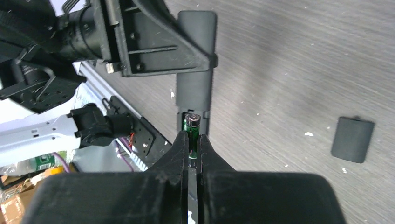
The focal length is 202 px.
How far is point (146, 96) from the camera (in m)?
0.503
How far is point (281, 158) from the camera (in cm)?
32.9
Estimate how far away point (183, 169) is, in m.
0.077
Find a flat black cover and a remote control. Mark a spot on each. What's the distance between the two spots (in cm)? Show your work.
Flat black cover: at (352, 139), depth ≈ 26.7 cm
Remote control: at (195, 89), depth ≈ 20.1 cm
Difference across the image ≈ 21.8 cm
Depth difference = 26.7 - 20.1 = 6.6 cm
Distance = √(difference across the image² + depth difference²) = √(21.8² + 6.6²) = 22.8 cm
